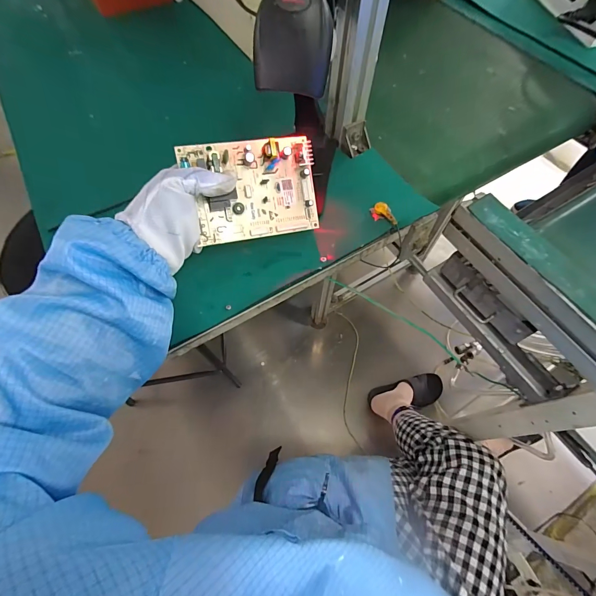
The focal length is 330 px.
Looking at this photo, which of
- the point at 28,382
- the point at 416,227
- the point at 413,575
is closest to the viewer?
the point at 28,382

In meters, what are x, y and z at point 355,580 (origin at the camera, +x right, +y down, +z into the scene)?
(0.043, 0.213, 0.248)

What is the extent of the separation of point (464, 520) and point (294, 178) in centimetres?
53.8

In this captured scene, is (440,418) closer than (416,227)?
No

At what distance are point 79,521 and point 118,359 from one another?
139 millimetres

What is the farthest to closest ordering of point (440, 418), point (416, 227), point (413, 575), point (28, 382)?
1. point (440, 418)
2. point (416, 227)
3. point (413, 575)
4. point (28, 382)

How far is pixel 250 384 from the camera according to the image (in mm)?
1084

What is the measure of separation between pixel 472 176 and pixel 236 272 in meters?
0.370

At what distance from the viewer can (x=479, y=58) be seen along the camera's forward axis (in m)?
0.589

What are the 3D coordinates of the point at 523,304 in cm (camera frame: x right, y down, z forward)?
(26.9, 0.8, 39.2)

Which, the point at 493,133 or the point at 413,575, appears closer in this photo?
the point at 413,575

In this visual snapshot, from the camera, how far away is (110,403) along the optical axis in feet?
1.019

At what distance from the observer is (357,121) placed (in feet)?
1.526

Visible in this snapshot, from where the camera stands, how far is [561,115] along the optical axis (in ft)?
1.741

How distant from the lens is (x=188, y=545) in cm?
18.6

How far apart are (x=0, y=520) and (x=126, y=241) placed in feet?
0.652

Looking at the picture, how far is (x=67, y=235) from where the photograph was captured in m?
0.251

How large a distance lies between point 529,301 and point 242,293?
338mm

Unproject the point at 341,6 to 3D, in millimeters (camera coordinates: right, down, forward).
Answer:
(48, -325, 366)

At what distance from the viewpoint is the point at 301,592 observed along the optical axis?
212 mm

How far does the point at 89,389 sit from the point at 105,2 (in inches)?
30.81

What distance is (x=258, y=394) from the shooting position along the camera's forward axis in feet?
3.497

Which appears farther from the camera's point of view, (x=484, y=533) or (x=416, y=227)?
(x=484, y=533)
